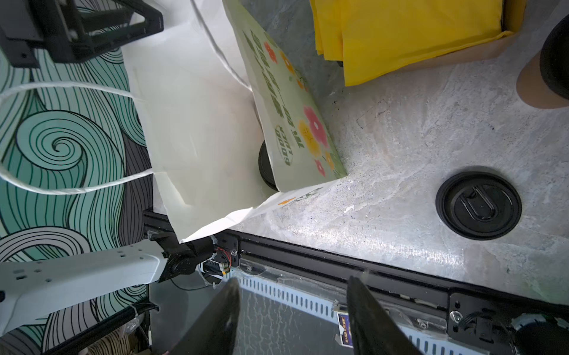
Distance from the fingertips to the black lid at column 479, row 203: 30.6 cm.
